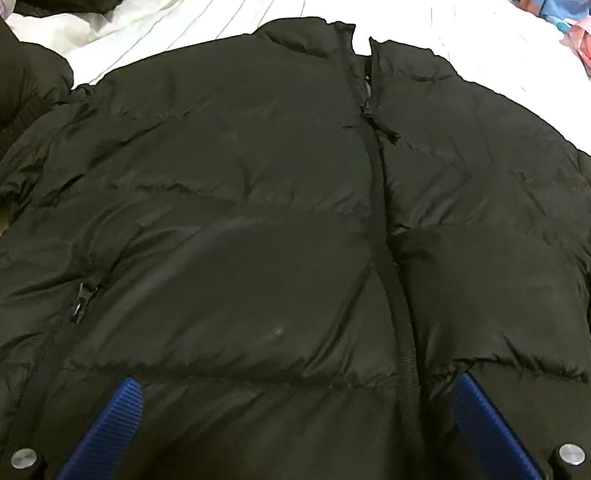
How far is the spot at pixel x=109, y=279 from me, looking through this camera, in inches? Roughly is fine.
Maybe 6 inches.
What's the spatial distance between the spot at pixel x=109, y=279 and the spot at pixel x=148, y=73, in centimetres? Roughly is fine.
About 21 centimetres apart.
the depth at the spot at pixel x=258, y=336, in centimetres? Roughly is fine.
Roughly 14 centimetres from the viewpoint.
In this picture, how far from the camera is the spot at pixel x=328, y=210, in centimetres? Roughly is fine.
It's 21 centimetres away.
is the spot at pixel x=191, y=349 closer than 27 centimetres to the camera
yes
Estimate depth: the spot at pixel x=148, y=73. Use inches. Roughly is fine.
About 11 inches.
